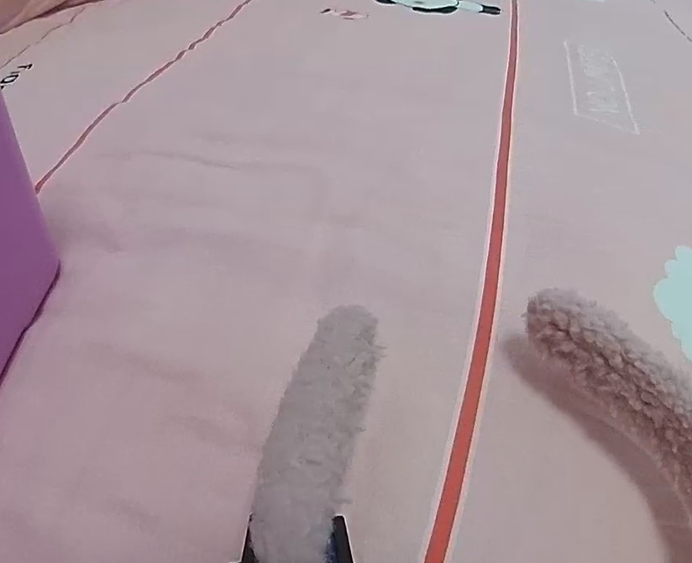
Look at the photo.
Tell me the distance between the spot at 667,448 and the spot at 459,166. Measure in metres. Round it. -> 0.17 m
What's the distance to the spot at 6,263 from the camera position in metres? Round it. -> 0.17 m
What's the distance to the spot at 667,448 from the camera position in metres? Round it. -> 0.14 m
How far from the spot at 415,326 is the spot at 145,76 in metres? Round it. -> 0.30 m
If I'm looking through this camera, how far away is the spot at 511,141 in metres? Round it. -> 0.28 m
